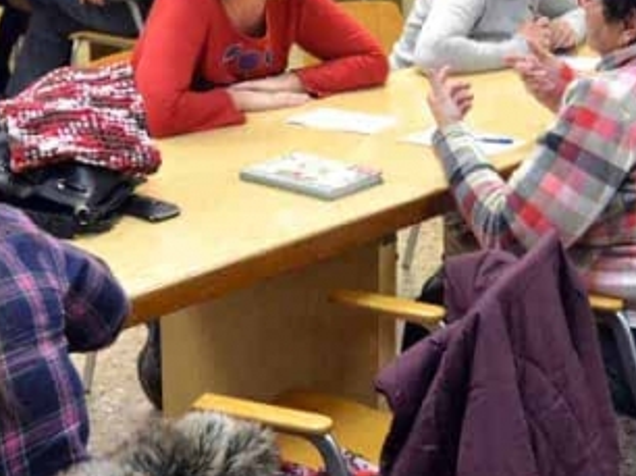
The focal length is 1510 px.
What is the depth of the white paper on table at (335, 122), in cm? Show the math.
Edge pixels: (290, 115), (394, 125)
Physical size ≈ 21.1 cm
Apparent size = sqrt((394 - 290)^2 + (125 - 115)^2) = 104 px
Depth = focal length * physical size / apparent size = 1510 * 21.1 / 104 = 306.4 cm
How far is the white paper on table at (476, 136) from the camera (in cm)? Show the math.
Edge pixels: (407, 135), (519, 144)
Physical size ≈ 21.6 cm
Apparent size = sqrt((519 - 407)^2 + (144 - 135)^2) = 112 px
Depth = focal length * physical size / apparent size = 1510 * 21.6 / 112 = 291.2 cm
